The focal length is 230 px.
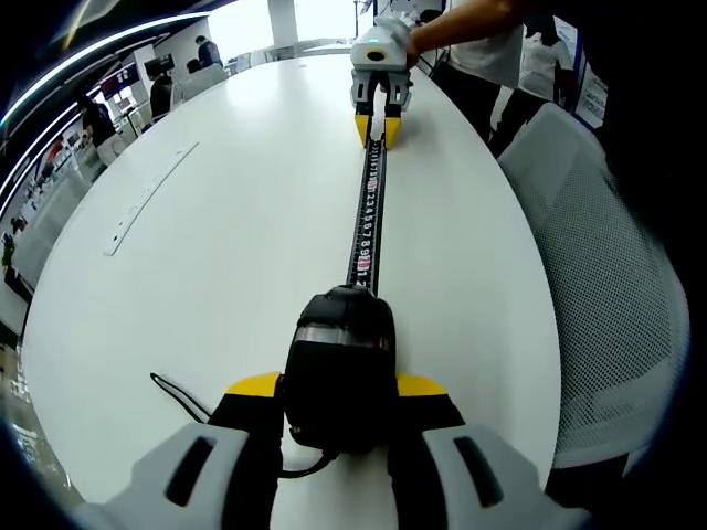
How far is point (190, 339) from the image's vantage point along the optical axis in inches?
6.45

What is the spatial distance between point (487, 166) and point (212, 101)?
94.2 cm

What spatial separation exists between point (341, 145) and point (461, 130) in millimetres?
248

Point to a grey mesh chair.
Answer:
[603,253]

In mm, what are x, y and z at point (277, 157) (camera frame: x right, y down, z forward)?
(-98, -160, 299)

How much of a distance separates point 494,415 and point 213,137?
0.610m

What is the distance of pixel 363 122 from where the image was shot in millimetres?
281

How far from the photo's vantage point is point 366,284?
0.597ft

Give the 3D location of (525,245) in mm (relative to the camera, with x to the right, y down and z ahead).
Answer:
(203, -26, 207)

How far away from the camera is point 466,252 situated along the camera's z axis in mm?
204

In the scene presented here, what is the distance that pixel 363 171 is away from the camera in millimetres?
259

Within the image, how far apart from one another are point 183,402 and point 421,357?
0.195m

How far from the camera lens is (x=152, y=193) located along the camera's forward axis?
29.0 centimetres

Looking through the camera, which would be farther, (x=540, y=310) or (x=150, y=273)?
(x=150, y=273)

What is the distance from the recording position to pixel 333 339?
8.6cm

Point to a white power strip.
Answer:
(146, 195)

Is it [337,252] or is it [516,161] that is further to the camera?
[516,161]

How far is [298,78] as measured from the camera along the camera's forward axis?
63.4cm

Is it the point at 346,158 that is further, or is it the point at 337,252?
the point at 346,158

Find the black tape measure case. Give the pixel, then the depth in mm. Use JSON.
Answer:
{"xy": [338, 363], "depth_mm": 80}
